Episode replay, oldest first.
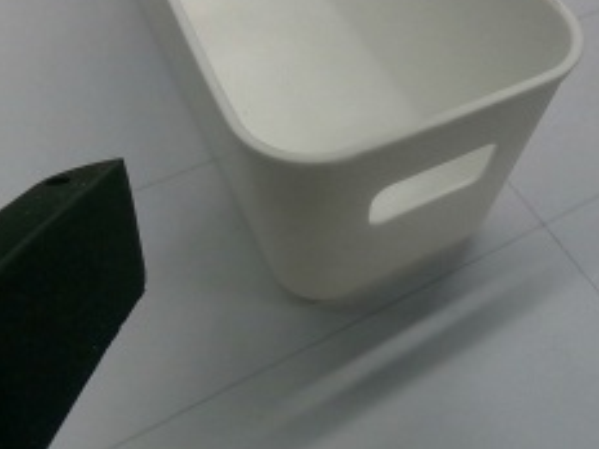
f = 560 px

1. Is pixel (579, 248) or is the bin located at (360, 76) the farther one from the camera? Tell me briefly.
The bin located at (360, 76), I'd say.
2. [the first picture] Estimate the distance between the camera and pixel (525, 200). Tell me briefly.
22.6 cm, roughly.
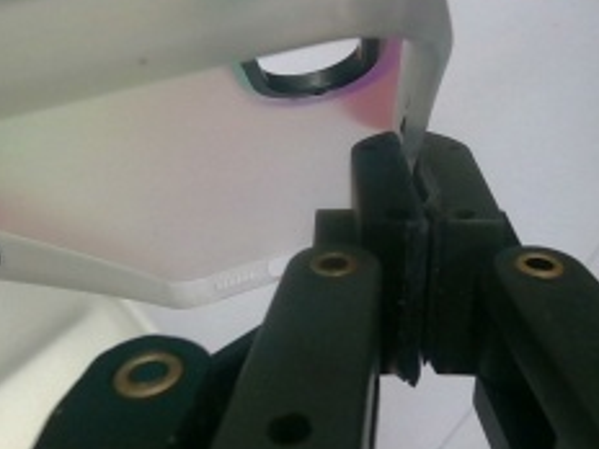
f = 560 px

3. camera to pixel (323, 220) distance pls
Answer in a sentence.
I'd say 10.0 cm.
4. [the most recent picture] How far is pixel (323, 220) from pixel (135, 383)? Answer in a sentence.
I'd say 4.6 cm.
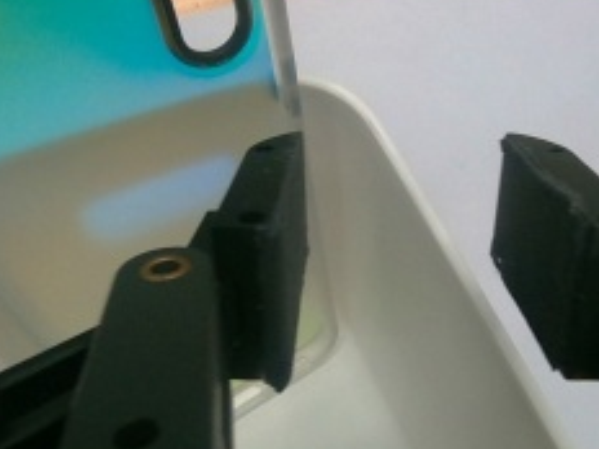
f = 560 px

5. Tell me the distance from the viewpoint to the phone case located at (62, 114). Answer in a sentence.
I'd estimate 11.2 cm.
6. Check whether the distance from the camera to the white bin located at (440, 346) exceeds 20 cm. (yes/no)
no
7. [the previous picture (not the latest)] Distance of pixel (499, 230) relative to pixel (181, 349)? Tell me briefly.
Around 5.0 cm.
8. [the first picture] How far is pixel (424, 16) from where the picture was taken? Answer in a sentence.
Pixel (424, 16) sits about 21.3 cm away.
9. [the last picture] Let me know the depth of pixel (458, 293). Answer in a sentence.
It's roughly 11.4 cm from the lens.
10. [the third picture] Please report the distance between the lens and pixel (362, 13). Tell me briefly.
About 27.0 cm.
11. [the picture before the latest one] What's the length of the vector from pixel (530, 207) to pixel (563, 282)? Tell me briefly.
Estimated: 27.6 cm.
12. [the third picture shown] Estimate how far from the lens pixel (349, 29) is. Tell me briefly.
26.5 cm from the camera.
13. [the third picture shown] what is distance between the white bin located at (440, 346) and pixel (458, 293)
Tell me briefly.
About 2.7 cm, straight-line.
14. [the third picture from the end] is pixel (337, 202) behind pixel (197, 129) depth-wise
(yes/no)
no
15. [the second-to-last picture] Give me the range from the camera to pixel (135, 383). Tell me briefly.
Close to 6.4 cm.
